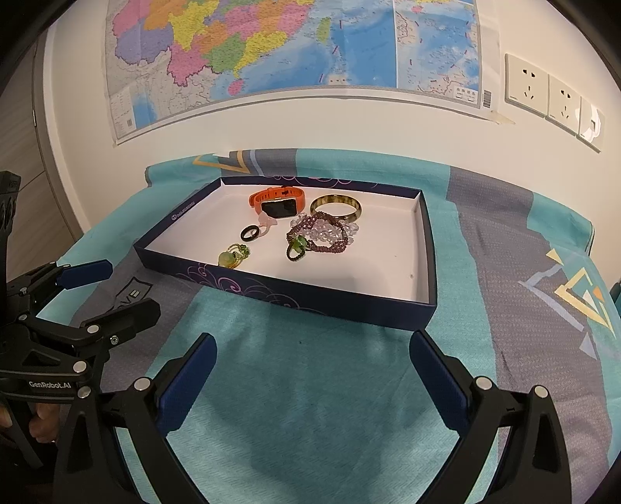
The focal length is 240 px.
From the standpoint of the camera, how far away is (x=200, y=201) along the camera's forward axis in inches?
12.11

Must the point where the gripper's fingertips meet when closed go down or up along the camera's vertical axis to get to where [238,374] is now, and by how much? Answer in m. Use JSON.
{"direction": "down", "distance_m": 0.035}

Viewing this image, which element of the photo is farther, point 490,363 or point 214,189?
point 214,189

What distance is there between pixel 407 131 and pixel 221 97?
34.2 cm

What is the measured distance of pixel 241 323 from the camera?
0.17 metres

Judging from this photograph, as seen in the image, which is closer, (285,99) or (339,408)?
(339,408)

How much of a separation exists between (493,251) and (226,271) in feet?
0.91

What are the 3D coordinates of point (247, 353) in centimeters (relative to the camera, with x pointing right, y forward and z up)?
(-4.5, 15.5, -6.0)

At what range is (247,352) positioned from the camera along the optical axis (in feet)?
0.51

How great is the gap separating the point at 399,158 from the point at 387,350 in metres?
0.30

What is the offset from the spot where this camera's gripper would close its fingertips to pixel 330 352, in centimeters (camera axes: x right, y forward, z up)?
(1.2, 2.4, -2.0)

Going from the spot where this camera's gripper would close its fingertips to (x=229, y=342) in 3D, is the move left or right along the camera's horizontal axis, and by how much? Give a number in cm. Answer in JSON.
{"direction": "left", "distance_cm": 6.2}

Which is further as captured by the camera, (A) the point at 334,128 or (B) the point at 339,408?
(A) the point at 334,128

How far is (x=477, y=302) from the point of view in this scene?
16.8 centimetres

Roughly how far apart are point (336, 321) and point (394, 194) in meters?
0.19

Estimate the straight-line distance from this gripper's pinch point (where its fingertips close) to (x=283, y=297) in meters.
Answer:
0.05

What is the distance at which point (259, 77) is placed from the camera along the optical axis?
11.97 inches

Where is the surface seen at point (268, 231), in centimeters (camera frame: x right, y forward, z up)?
(-4.8, 26.1, 4.1)

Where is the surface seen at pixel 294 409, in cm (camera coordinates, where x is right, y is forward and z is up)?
(-1.0, 12.4, -8.5)

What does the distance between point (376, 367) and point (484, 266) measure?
0.526ft

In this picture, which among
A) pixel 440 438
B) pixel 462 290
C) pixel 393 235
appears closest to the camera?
pixel 440 438

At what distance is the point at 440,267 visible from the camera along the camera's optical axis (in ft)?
0.67

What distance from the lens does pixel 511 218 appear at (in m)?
0.29

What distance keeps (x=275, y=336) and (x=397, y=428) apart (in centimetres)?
10.4

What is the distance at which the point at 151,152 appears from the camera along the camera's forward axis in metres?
0.47

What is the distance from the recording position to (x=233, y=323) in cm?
17.4

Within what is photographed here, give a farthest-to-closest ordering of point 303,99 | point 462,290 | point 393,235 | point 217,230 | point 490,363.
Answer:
point 303,99
point 217,230
point 393,235
point 462,290
point 490,363
